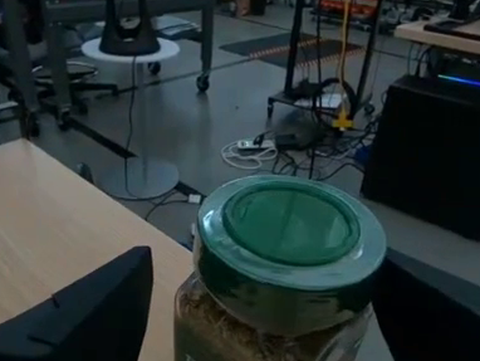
Compared with the fingertips, the jar at pixel (280, 294) sits off to the side by 0.001 m right.
